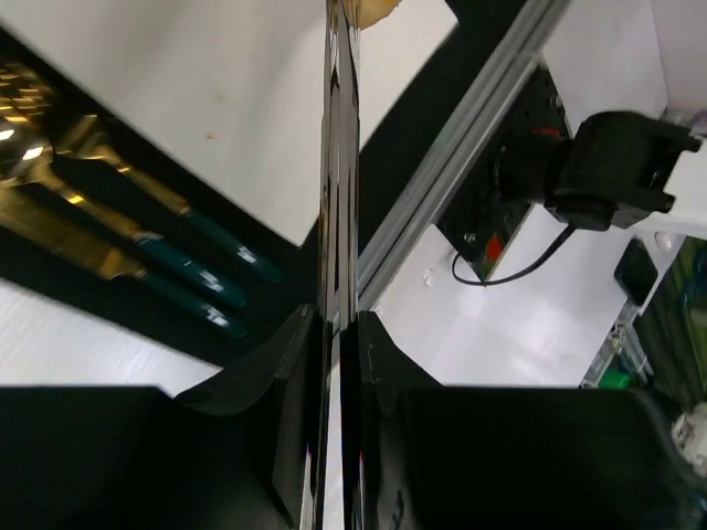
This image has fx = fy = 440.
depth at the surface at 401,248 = 38.7 centimetres
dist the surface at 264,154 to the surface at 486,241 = 26.3 centimetres
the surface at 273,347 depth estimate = 10.5 centimetres
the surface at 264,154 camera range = 27.5 centimetres
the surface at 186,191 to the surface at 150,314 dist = 8.0 centimetres
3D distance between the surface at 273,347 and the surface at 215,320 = 19.9 centimetres
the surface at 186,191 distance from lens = 25.8 centimetres
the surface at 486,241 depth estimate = 44.7 centimetres
